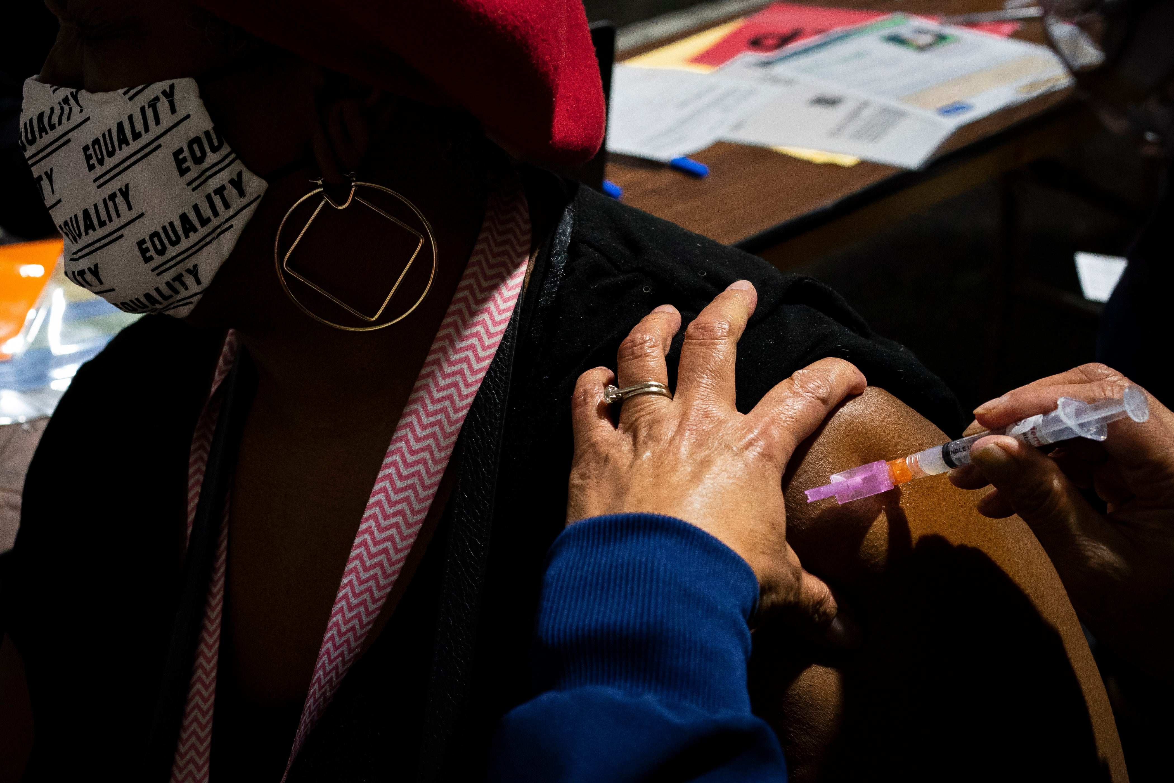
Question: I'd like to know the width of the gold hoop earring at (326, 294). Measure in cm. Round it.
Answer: about 6 cm

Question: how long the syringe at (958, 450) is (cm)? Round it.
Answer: about 13 cm

